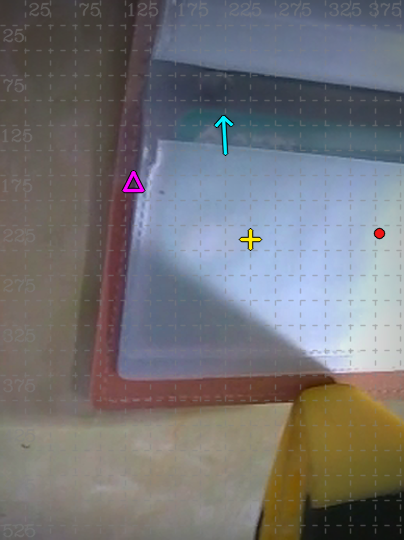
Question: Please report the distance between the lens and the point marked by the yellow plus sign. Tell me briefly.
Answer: That's 12.6 cm.

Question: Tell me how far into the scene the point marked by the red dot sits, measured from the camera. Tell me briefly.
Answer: 13.2 cm or so.

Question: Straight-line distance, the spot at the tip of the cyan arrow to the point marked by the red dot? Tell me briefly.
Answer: approx 4.6 cm

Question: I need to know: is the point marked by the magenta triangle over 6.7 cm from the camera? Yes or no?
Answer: Yes

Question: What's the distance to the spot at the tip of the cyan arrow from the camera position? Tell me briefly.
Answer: About 10.9 cm.

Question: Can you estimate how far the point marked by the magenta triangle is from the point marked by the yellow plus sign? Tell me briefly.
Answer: It comes to 2.7 cm.

